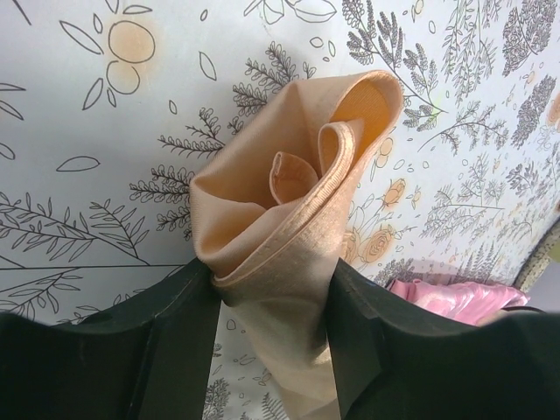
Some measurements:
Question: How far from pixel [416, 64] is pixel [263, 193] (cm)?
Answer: Just about 10.8 cm.

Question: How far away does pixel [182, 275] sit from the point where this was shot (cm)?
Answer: Pixel [182, 275] sits about 10.7 cm away.

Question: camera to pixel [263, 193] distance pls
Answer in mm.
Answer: Close to 140 mm.

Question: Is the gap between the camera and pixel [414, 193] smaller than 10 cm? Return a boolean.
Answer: False

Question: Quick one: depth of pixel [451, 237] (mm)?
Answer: The camera is 309 mm from pixel [451, 237].

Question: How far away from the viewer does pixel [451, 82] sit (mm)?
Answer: The depth is 199 mm.

